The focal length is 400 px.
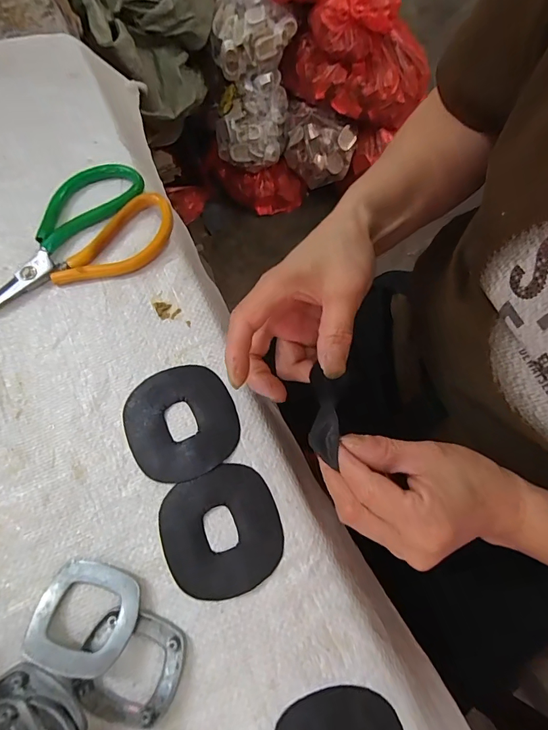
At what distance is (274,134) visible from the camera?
109.3 centimetres

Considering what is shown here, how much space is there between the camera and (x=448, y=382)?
1.036 feet

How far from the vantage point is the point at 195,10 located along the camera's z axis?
2.972ft

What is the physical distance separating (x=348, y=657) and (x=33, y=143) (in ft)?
1.567

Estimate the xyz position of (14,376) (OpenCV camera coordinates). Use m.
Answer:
(-0.193, 0.011, 0.308)

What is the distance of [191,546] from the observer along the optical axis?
26.3cm

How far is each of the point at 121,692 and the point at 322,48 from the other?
3.927 feet

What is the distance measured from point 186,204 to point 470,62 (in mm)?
1008

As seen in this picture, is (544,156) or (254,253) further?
(254,253)

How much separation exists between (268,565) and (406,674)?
0.364 feet

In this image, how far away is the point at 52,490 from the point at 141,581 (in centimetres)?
8.8

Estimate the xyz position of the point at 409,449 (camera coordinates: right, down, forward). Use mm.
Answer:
(80, 51, 231)

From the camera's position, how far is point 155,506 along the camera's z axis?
0.894 ft

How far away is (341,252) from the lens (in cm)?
25.3

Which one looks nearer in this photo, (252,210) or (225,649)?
(225,649)

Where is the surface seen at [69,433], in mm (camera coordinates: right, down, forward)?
(-146, 51, 292)

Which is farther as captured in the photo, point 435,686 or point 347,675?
point 435,686

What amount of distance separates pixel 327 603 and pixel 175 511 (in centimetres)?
11.6

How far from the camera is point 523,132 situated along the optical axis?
21.8 cm

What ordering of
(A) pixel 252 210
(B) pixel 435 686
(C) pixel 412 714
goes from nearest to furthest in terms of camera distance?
(C) pixel 412 714 → (B) pixel 435 686 → (A) pixel 252 210

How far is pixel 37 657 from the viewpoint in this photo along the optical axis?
23.0 centimetres

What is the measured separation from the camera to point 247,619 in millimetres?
245

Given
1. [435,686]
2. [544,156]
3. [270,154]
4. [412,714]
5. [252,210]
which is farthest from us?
[252,210]
